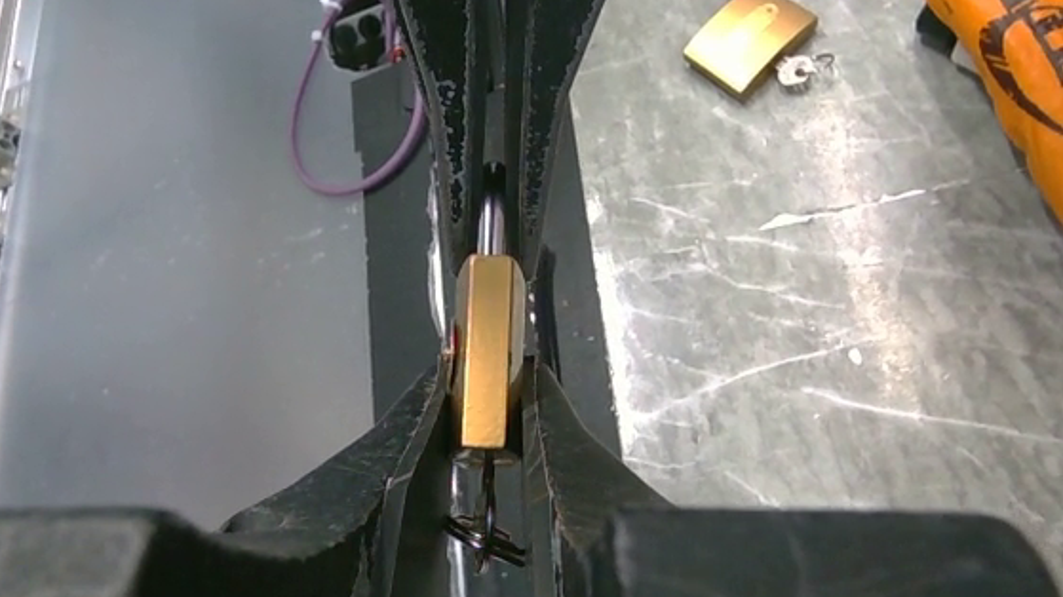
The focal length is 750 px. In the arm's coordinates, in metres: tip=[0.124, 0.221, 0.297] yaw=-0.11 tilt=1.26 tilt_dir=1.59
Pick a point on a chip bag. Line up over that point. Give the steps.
Chip bag: at (1025, 6)
Where the gripper would land: (705, 501)
Gap right in the image ~ 0.181 m
Gap up in the image ~ 0.220 m
Image right, in the arm's axes = (cos(yaw), sin(yaw)) = (cos(-0.11), sin(-0.11)) = (0.994, -0.110)
Image up, in the arm's axes = (-sin(yaw), cos(yaw)) = (0.110, 0.994)
Move = gap right * image right + gap up * image up = 0.181 * (0.994, -0.110) + 0.220 * (0.110, 0.994) = (0.204, 0.199) m
Target = tip + move = (0.124, 0.221) + (0.204, 0.199) = (0.328, 0.420) m
Length of the move = sqrt(0.204**2 + 0.199**2) = 0.285 m
Lined up to begin with (within 0.02 m)? 0.285 >= 0.02, so no
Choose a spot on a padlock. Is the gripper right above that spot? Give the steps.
Padlock: at (759, 25)
Where the gripper would land: (705, 501)
Gap right in the image ~ 0.060 m
Gap up in the image ~ 0.280 m
Image right, in the arm's axes = (cos(yaw), sin(yaw)) = (cos(-0.11), sin(-0.11)) = (0.994, -0.110)
Image up, in the arm's axes = (-sin(yaw), cos(yaw)) = (0.110, 0.994)
Move = gap right * image right + gap up * image up = 0.060 * (0.994, -0.110) + 0.280 * (0.110, 0.994) = (0.090, 0.272) m
Target = tip + move = (0.124, 0.221) + (0.090, 0.272) = (0.214, 0.493) m
Length of the move = sqrt(0.090**2 + 0.272**2) = 0.287 m
Lined up (within 0.02 m)? 0.287 >= 0.02, so no
